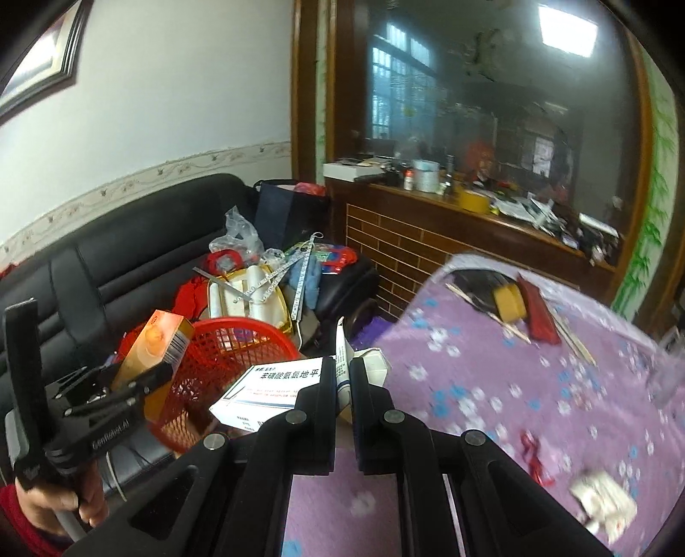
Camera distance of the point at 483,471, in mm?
Close to 50 mm.
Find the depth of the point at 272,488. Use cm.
I'd estimate 5 cm.
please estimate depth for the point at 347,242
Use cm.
Maybe 121 cm.
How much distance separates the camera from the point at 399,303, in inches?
43 in or so.
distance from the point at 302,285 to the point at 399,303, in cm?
It's about 44 cm.
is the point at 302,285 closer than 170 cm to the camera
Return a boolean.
True
